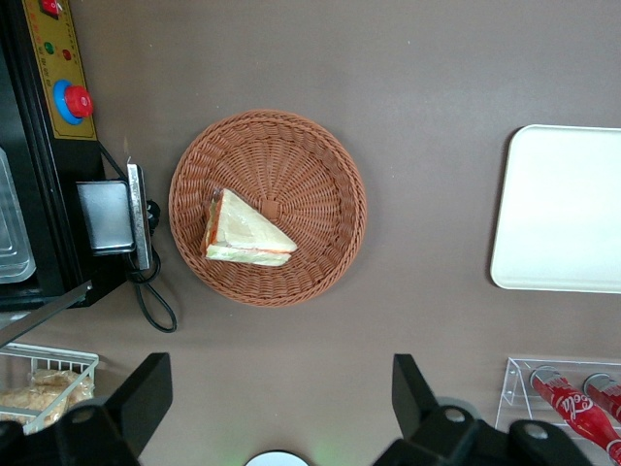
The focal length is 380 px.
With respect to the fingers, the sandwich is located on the left.
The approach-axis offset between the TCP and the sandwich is 35.8 centimeters.
